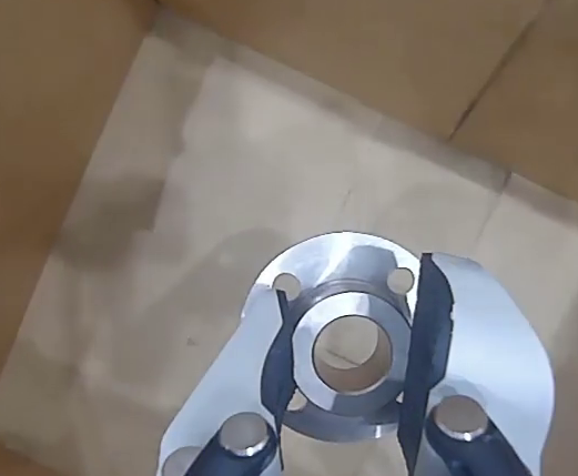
Depth comparison of the steel flange at [323, 272] and point [54, 324]: the farther is point [54, 324].
The distance between the lens and point [292, 292] is 130 mm.
A string stretched from the steel flange at [323, 272] to point [528, 231] would measure 144 mm.
